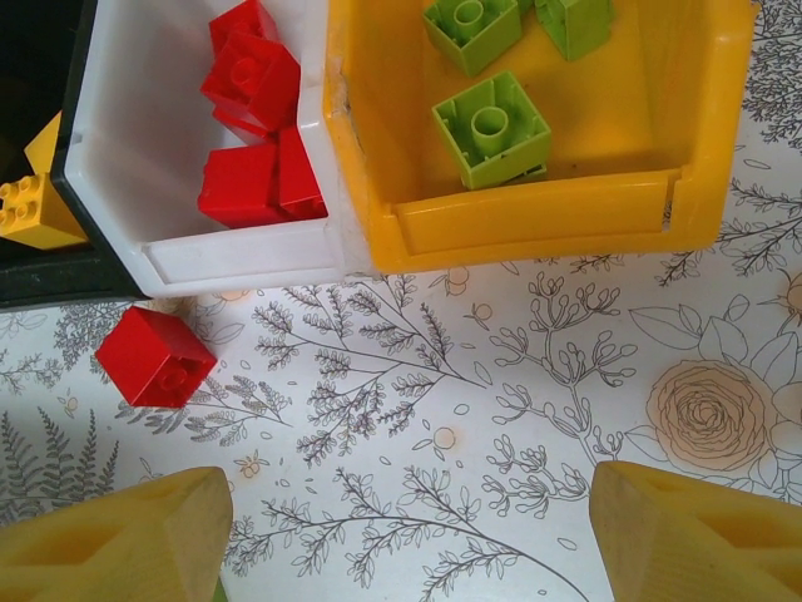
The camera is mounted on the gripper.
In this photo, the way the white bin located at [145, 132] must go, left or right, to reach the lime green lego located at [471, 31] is right.
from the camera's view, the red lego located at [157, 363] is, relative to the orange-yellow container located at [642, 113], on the left.
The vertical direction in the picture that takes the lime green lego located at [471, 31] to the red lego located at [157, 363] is down.
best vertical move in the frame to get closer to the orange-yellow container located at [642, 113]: up
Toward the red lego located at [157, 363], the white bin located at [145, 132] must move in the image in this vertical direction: down.
